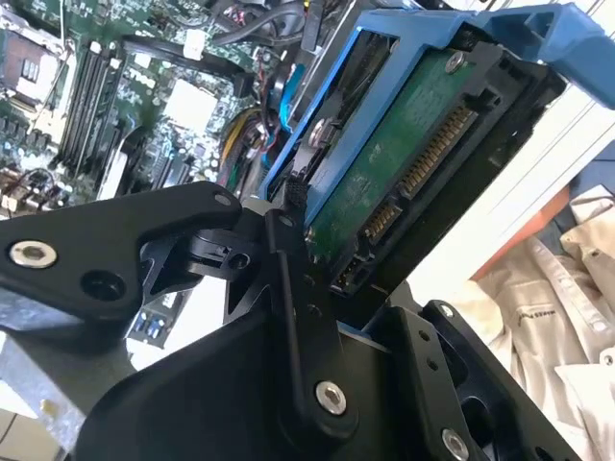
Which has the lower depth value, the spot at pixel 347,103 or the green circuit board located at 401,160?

green circuit board located at 401,160

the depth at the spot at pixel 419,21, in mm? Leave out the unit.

112

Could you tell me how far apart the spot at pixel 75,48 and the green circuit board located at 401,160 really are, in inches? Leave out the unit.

16.0

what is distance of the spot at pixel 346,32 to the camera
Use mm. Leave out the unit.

255

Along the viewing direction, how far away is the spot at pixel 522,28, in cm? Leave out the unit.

8.3

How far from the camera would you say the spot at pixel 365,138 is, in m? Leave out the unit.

0.118

